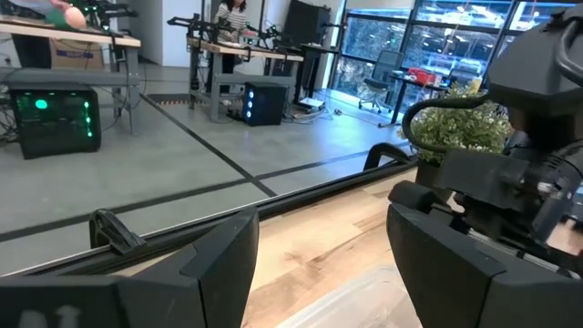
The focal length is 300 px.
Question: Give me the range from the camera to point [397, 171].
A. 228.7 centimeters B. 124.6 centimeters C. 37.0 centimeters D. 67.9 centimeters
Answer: D. 67.9 centimeters

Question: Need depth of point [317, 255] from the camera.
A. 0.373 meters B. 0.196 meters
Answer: A. 0.373 meters

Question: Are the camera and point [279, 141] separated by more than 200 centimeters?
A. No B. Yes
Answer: B. Yes

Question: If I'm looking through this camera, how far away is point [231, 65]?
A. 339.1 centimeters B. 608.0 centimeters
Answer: A. 339.1 centimeters

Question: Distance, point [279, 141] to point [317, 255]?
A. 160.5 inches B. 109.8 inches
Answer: B. 109.8 inches

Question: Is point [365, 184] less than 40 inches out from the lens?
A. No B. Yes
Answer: B. Yes

